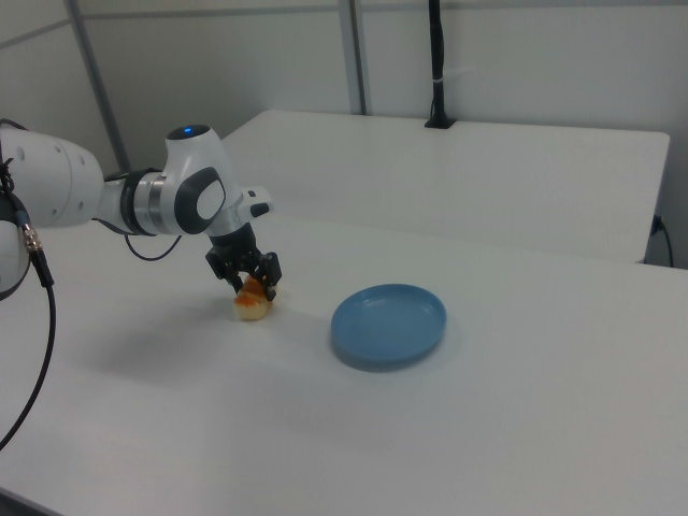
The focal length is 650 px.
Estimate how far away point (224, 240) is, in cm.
110.8
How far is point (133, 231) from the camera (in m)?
1.022
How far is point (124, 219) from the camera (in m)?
0.997
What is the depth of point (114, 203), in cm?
98.7
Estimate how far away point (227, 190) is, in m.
1.063
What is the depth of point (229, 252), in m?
1.124
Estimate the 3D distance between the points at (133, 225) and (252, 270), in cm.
24.0
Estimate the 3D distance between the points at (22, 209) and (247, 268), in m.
0.522
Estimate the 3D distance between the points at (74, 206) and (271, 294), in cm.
49.5
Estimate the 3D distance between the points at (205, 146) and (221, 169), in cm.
4.8
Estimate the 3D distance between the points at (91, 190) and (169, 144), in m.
0.247
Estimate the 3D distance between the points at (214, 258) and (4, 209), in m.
0.585
